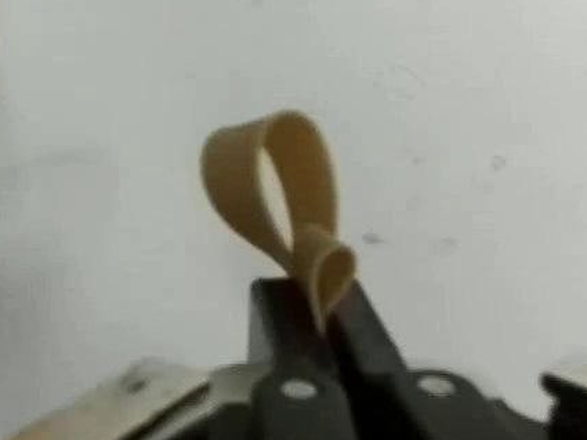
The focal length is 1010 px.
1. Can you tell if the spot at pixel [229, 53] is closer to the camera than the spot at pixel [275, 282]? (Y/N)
N
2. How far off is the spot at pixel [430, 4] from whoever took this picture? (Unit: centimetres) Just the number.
24.9
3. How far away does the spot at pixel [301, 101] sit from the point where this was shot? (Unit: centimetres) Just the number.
25.5
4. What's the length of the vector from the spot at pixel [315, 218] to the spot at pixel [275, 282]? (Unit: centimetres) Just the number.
1.3
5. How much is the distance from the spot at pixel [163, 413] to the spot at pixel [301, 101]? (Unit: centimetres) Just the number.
14.7
